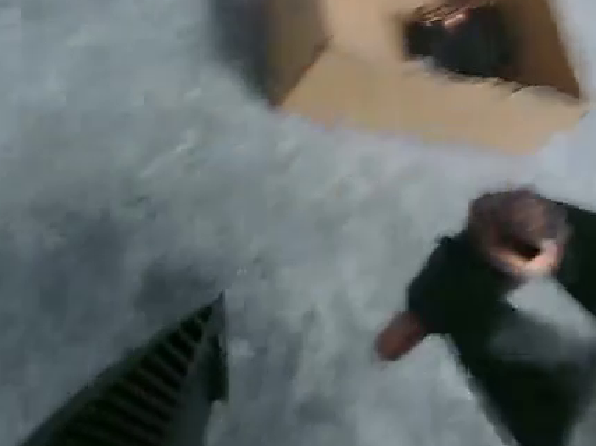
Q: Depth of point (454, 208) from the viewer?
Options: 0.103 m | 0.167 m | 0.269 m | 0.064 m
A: 0.269 m
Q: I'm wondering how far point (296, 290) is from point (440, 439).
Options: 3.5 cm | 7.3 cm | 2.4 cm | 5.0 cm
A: 7.3 cm
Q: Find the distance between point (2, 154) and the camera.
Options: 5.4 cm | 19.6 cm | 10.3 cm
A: 19.6 cm
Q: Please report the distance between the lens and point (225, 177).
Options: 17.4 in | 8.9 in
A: 8.9 in
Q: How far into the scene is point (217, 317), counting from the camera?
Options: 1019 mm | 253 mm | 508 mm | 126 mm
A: 126 mm
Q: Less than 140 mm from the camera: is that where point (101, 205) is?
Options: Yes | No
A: No
